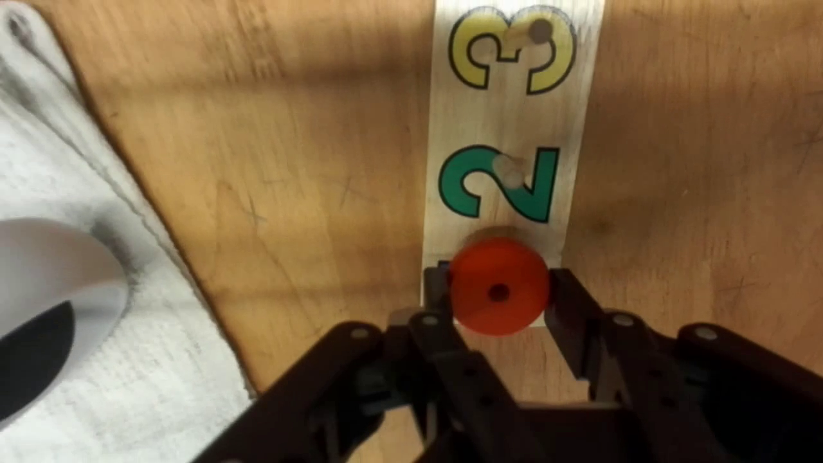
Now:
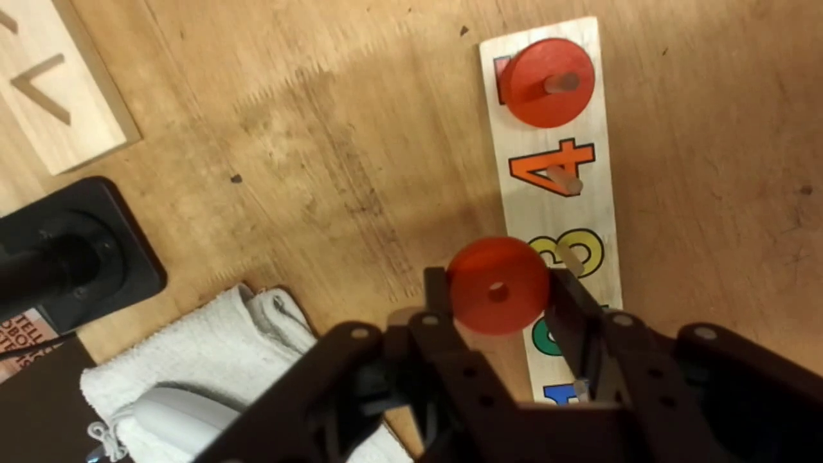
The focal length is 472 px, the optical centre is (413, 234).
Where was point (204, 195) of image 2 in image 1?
out of view
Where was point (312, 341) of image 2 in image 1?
[82, 117]
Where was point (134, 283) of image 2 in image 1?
out of view
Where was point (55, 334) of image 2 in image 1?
out of view
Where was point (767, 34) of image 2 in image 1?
out of view
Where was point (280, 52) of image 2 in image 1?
out of view
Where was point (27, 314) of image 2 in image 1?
out of view
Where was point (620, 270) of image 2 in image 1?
[583, 104]
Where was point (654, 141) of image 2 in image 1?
out of view
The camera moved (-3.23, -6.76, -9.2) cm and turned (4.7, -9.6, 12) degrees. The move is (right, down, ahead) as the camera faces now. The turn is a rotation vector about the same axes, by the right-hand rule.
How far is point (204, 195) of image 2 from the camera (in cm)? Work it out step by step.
Same point in image 1: out of view, so can't triangulate
Depth by eye ≈ 26.6 cm
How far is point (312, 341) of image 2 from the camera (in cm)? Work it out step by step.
Same point in image 1: (82, 117)
Lens distortion: small
Without the rotation = (82, 117) rotated by (-4.7, 9.6, -12) degrees = (180, 222)
Shift in x = 180 − 312 = -132 px
Pixels from centre = 180 − 413 = -233 px
Depth = (focal length × move right − pixels from centre × move ahead) ÷ shift = (472 × (-3.23) − (-233) × (-9.2)) ÷ (-132) = (-1524.56 − 2143.6) ÷ (-132) = -3668.16 ÷ (-132) = 27.8 cm
